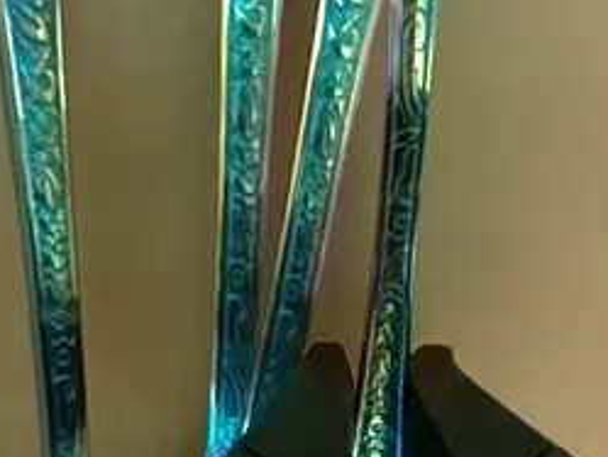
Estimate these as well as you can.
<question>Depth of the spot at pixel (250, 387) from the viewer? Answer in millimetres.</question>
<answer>105mm.</answer>
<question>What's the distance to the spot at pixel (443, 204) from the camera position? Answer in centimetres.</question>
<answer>I'd say 10.7cm.</answer>
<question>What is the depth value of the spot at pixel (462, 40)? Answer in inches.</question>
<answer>Close to 4.0in.</answer>
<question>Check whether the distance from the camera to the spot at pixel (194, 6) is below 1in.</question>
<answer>No</answer>
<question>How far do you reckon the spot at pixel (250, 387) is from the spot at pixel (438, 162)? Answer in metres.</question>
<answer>Roughly 0.039m.</answer>
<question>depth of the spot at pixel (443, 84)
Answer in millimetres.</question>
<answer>Close to 103mm.</answer>
